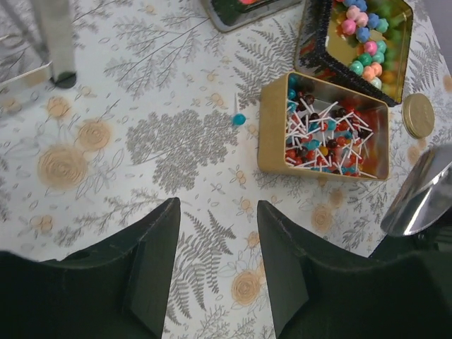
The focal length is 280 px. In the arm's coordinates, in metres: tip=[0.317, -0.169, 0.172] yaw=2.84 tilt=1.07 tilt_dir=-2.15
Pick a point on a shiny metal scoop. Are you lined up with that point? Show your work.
Shiny metal scoop: at (422, 200)
Going straight down, the gripper lands at: (150, 205)
Gap right in the image ~ 0.217 m
Gap up in the image ~ 0.007 m
Image right, in the arm's axes = (cos(yaw), sin(yaw)) = (cos(2.84), sin(2.84)) = (-0.955, 0.297)
Image up, in the arm's axes = (-sin(yaw), cos(yaw)) = (-0.297, -0.955)
Move = gap right * image right + gap up * image up = 0.217 * (-0.955, 0.297) + 0.007 * (-0.297, -0.955) = (-0.209, 0.058) m
Target = tip + move = (0.317, -0.169) + (-0.209, 0.058) = (0.108, -0.111) m
Distance to move = sqrt((-0.209)**2 + 0.058**2) = 0.217 m
Lined up (within 0.02 m)? 0.217 >= 0.02, so no
